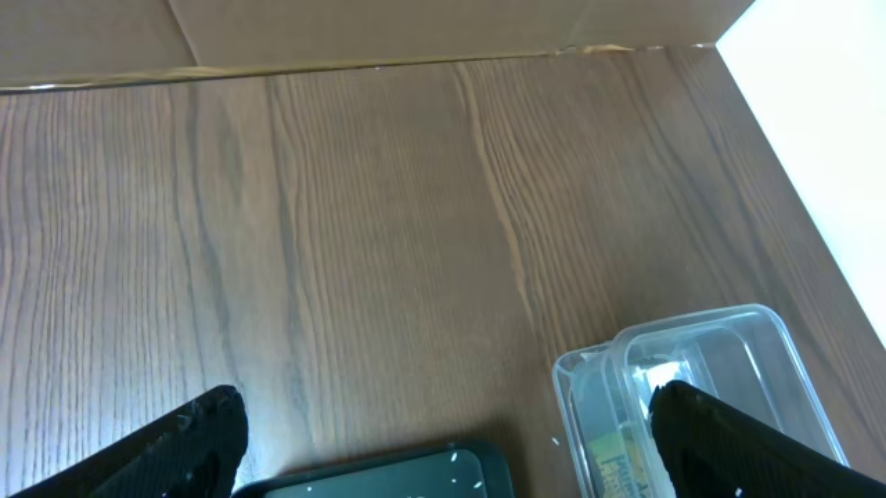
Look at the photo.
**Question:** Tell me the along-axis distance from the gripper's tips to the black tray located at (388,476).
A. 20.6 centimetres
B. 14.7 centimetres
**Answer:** B

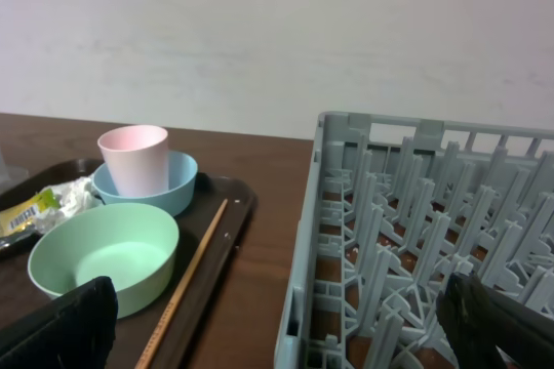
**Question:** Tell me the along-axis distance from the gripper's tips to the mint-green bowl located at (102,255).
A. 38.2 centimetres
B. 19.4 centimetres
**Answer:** B

